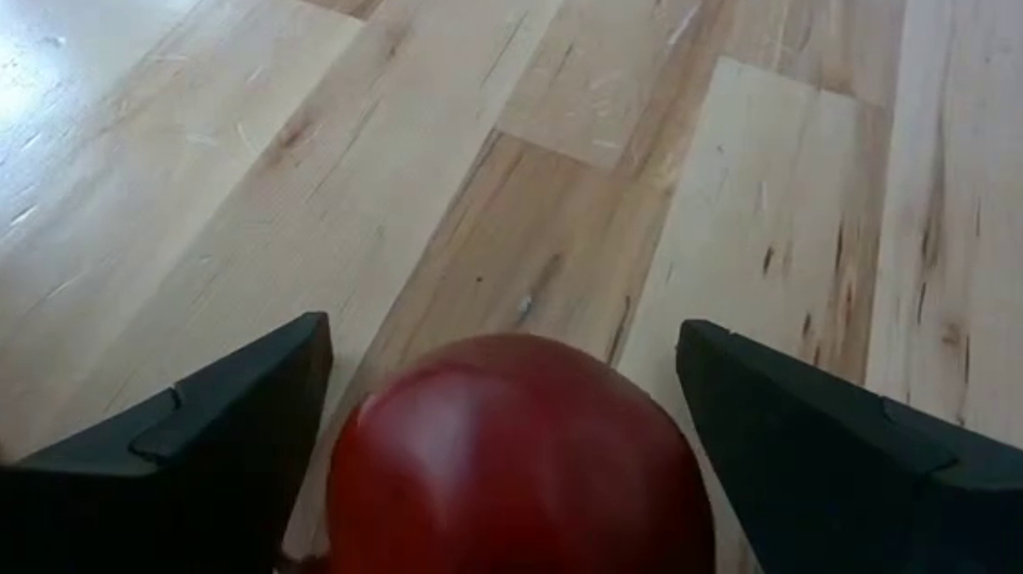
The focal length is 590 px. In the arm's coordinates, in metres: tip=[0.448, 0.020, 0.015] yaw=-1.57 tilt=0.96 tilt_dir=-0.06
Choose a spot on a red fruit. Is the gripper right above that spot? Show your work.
Red fruit: pixel (518, 464)
Spot straight below the gripper: (505, 354)
Offset right in the image ≈ -0.004 m
Offset up in the image ≈ -0.027 m
Image right, in the arm's axes = (cos(yaw), sin(yaw)) = (cos(-1.57), sin(-1.57)) = (0.001, -1.000)
Image up, in the arm's axes = (-sin(yaw), cos(yaw)) = (1.000, 0.001)
Move = offset right × image right + offset up × image up = -0.004 × (0.001, -1.000) + (-0.027) × (1.000, 0.001) = (-0.027, 0.004) m
New position = tip + move = (0.448, 0.020) + (-0.027, 0.004) = (0.421, 0.024) m
Length of the move = √((-0.027)² + 0.004²) = 0.027 m
Lined up (within 0.02 m)? 0.027 ≥ 0.02, so no
